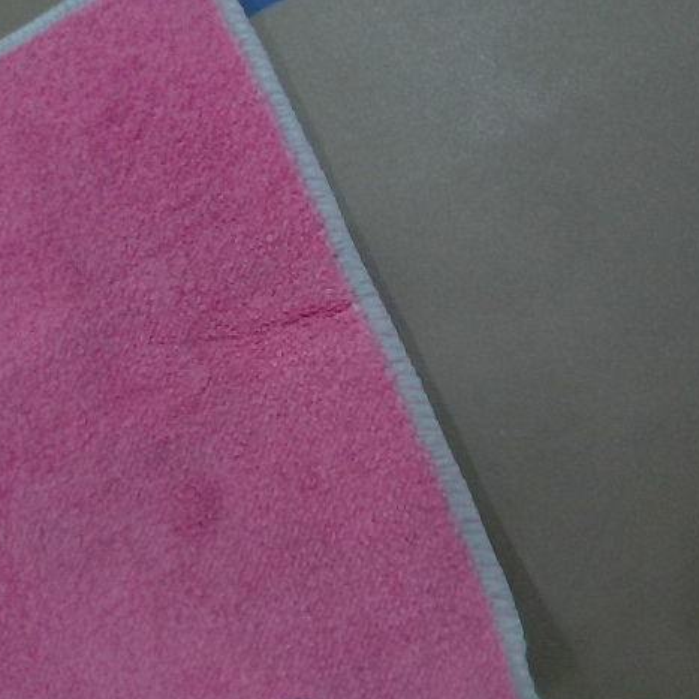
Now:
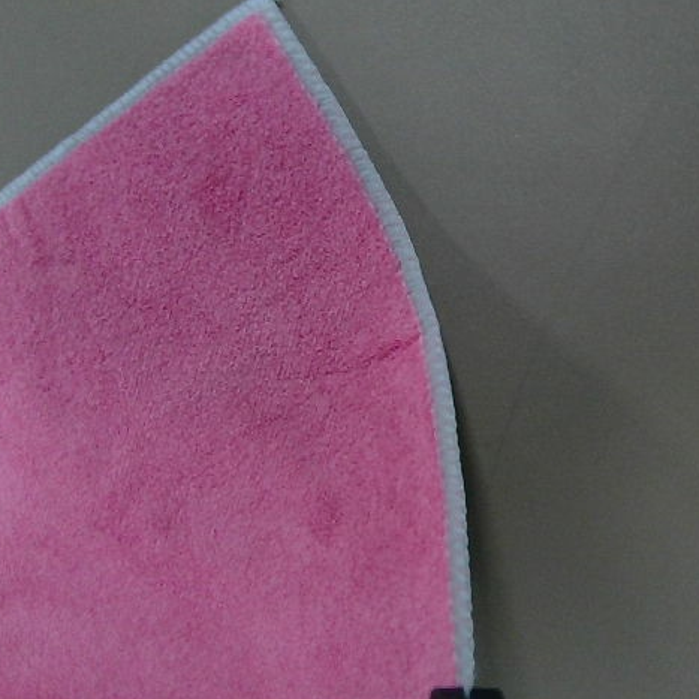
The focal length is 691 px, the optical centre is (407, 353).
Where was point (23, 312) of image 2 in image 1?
out of view
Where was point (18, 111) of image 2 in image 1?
out of view
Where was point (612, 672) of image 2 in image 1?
out of view
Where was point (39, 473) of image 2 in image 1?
out of view
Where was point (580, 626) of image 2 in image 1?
out of view
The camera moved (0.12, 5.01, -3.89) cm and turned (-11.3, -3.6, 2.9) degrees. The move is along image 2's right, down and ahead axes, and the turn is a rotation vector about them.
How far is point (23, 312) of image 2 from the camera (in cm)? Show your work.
Same point in image 1: out of view, so can't triangulate
Estimated depth ~ 26.2 cm
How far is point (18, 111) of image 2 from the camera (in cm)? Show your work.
Same point in image 1: out of view, so can't triangulate
Estimated depth ~ 25.9 cm
